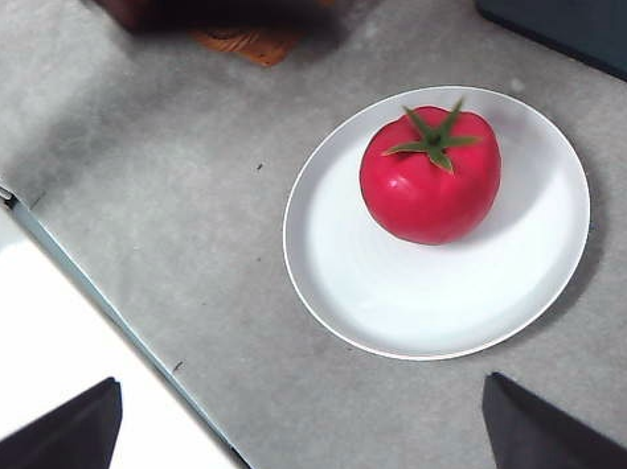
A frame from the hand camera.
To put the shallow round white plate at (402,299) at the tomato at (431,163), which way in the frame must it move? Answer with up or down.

Up.

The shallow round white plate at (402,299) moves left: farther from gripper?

No.

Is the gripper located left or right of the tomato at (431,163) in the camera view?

Left.

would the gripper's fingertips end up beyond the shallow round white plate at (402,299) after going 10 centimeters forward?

No.

